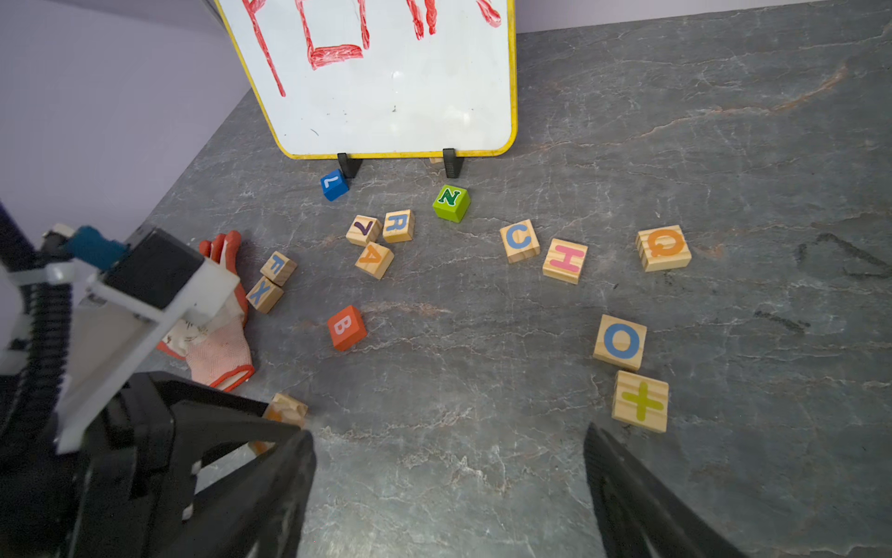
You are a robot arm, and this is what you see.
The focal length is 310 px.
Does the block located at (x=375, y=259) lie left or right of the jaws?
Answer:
left
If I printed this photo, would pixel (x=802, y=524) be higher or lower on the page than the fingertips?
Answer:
lower
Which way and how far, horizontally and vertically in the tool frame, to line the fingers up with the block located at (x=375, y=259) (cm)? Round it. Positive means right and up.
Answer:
-8, -5
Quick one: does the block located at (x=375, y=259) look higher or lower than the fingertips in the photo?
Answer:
higher
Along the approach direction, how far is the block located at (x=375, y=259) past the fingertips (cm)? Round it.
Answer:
24
